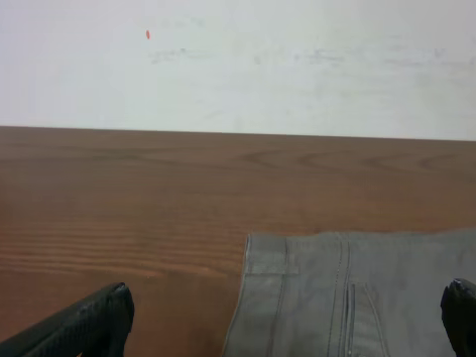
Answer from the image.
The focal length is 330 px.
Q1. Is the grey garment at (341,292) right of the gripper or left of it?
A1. right

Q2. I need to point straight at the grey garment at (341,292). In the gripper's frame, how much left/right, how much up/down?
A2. Right by 1.9 inches; down by 6.1 inches.

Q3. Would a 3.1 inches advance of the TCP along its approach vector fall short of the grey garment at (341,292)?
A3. Yes.

